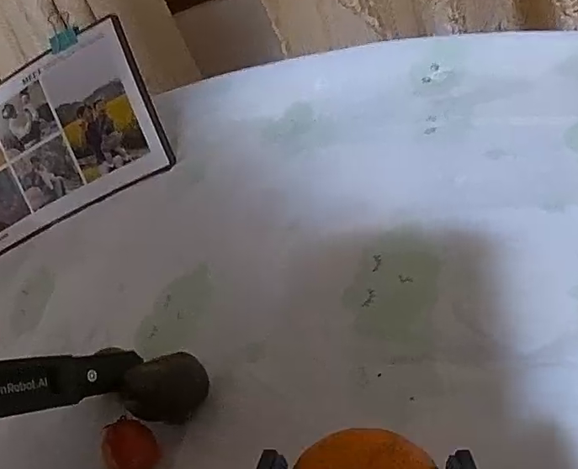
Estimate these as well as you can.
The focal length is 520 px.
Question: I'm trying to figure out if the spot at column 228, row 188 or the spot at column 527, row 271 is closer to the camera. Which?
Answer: The spot at column 527, row 271 is the nearer one.

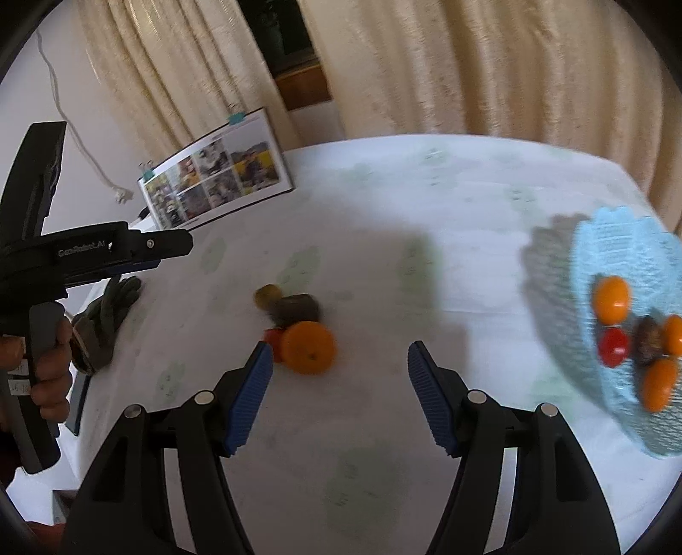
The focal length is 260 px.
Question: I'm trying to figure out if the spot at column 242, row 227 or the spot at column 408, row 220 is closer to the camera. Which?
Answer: The spot at column 408, row 220 is the nearer one.

